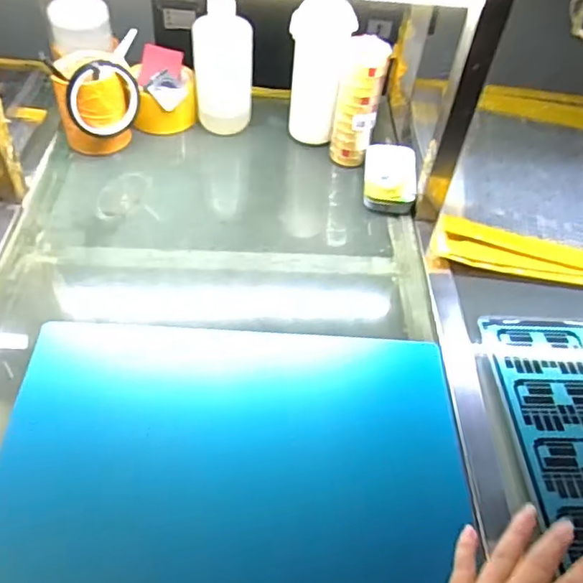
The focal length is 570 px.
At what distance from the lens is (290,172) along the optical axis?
0.835 metres

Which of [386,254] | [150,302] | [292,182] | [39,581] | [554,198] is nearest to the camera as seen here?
[39,581]

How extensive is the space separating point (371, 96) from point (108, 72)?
31.3 centimetres

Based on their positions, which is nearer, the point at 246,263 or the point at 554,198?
the point at 246,263

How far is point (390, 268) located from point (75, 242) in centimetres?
36.0

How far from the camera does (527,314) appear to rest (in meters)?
0.625

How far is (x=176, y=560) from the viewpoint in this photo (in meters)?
0.492

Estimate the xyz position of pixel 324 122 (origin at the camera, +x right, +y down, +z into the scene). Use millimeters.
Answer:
(42, -219, 740)

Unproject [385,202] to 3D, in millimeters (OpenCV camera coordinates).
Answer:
(114, -108, 689)

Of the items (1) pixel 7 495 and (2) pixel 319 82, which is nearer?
(1) pixel 7 495

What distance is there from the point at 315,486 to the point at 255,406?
0.095 meters

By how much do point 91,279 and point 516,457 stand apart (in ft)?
1.508

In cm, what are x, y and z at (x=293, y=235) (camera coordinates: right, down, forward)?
(0.3, -8.8, 89.4)

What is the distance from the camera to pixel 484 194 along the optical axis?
0.736 meters

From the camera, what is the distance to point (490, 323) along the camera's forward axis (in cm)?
60.8

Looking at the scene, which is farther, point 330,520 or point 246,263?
point 246,263

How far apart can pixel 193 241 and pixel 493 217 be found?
14.42 inches

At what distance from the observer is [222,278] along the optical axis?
24.66 inches

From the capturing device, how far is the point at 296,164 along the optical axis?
820 mm

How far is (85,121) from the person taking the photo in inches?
26.93

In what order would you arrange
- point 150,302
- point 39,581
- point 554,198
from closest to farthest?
point 39,581 → point 150,302 → point 554,198

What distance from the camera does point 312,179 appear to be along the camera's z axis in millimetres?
826

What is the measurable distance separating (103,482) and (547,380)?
431 millimetres
